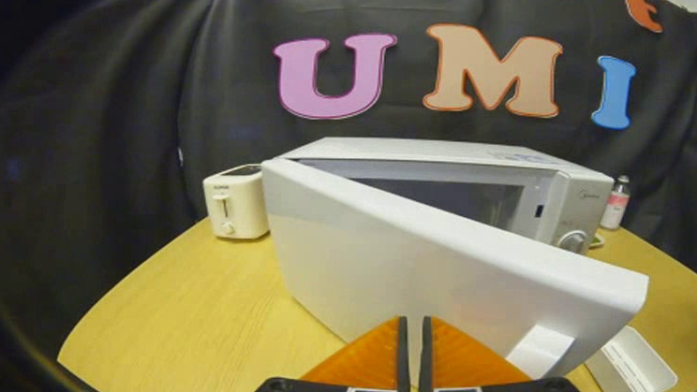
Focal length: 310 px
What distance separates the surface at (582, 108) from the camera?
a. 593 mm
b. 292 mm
a
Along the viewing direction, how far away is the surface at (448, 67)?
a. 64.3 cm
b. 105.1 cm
a
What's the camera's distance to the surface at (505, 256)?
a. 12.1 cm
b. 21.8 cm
a
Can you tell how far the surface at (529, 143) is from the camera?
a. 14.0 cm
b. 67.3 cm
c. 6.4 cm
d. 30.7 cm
b
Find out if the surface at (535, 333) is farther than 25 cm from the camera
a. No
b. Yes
a
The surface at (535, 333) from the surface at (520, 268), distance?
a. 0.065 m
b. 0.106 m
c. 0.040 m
c
